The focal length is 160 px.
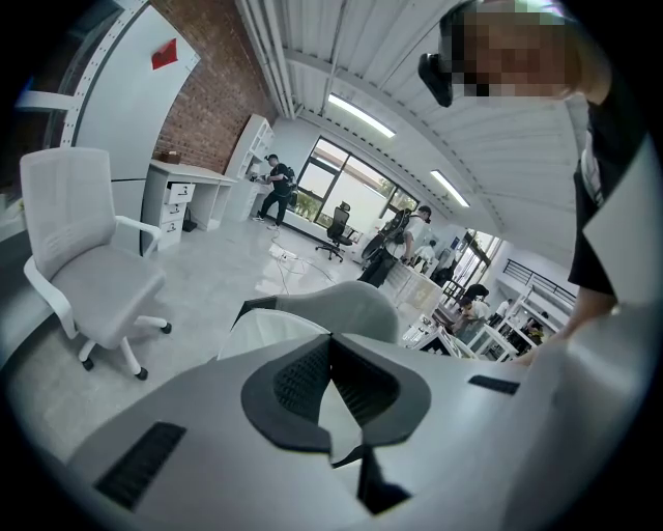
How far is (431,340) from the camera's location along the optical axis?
19.6cm

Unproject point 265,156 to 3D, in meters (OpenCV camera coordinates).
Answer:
(-1.349, -2.311, 2.912)

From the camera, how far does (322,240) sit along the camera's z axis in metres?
4.025

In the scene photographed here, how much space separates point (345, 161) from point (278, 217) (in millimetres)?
2238

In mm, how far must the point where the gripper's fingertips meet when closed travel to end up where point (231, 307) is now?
1210

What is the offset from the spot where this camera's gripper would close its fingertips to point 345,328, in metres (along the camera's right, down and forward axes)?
(0.059, 0.195, 0.448)

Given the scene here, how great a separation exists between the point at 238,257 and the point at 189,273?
0.622m

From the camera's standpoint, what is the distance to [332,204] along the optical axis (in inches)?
158.47

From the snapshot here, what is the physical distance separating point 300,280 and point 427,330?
2342 mm

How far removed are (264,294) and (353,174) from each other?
3737 mm

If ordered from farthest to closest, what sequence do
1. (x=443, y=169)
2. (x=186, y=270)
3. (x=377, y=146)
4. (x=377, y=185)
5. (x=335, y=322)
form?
(x=377, y=185) > (x=377, y=146) > (x=443, y=169) > (x=186, y=270) > (x=335, y=322)

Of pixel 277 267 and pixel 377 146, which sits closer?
pixel 277 267

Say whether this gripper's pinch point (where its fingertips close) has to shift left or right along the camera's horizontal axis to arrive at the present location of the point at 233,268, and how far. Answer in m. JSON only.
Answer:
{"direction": "left", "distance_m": 0.948}

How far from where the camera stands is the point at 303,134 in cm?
300.0

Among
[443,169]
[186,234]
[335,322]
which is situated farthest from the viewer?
[443,169]

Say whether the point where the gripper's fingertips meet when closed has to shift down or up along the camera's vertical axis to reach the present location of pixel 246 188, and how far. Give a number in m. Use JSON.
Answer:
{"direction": "up", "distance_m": 1.307}

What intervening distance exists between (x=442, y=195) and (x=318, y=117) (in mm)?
3827

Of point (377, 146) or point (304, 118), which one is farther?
point (377, 146)

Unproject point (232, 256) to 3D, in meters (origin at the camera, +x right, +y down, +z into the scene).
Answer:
(-1.054, -0.058, 1.586)

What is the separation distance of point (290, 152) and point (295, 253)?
244.6 cm

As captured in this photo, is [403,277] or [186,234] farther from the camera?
[403,277]

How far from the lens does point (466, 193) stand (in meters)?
2.704

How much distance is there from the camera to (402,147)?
2.694m

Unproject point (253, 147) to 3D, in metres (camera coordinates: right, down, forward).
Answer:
(-1.287, -1.979, 2.213)

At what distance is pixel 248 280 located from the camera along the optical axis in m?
1.404

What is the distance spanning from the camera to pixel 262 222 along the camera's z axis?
124.10 inches

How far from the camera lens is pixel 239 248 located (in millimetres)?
1811
